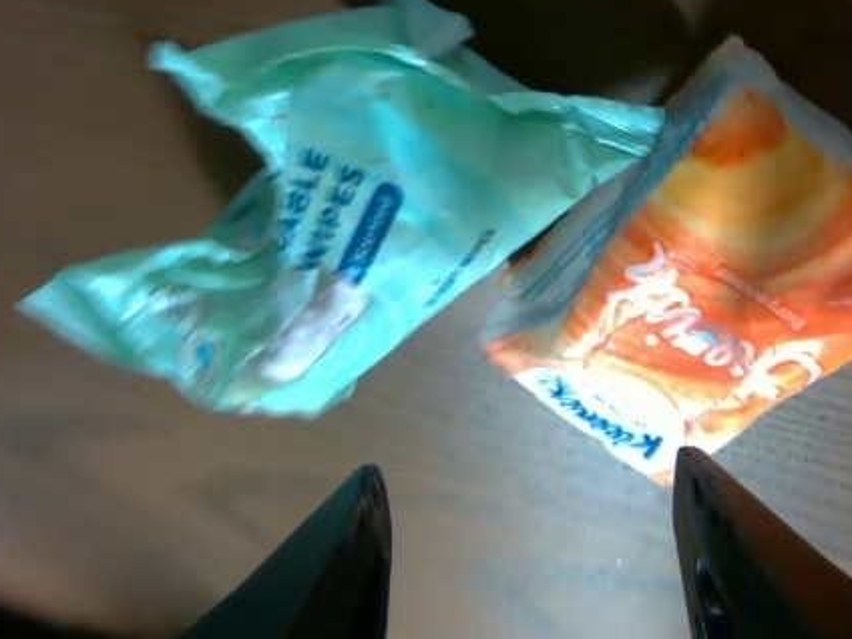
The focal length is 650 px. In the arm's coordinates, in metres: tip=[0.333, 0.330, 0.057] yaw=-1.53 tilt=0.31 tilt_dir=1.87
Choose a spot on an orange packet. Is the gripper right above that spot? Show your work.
Orange packet: at (752, 258)
Spot straight below the gripper: (565, 377)
Error right in the image ≈ 0.028 m
Error up in the image ≈ 0.030 m
Image right, in the arm's axes = (cos(yaw), sin(yaw)) = (cos(-1.53), sin(-1.53)) = (0.041, -0.999)
Image up, in the arm's axes = (-sin(yaw), cos(yaw)) = (0.999, 0.041)
Move = error right × image right + error up × image up = 0.028 × (0.041, -0.999) + 0.030 × (0.999, 0.041) = (0.031, -0.027) m
New position = tip + move = (0.333, 0.330) + (0.031, -0.027) = (0.364, 0.303) m
Distance to move = √(0.031² + (-0.027)²) = 0.041 m
Lined up (within 0.02 m)? 0.041 ≥ 0.02, so no
